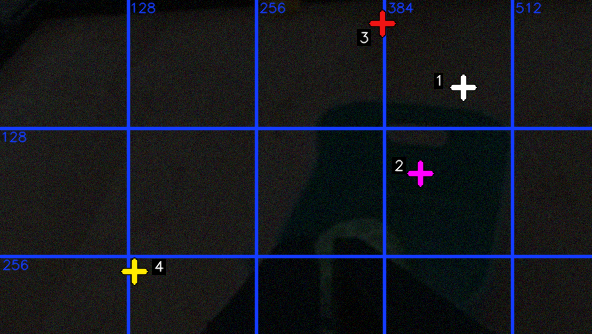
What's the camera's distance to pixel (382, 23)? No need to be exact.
about 0.64 m
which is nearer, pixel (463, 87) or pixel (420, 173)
pixel (420, 173)
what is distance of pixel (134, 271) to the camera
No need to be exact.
about 0.40 m
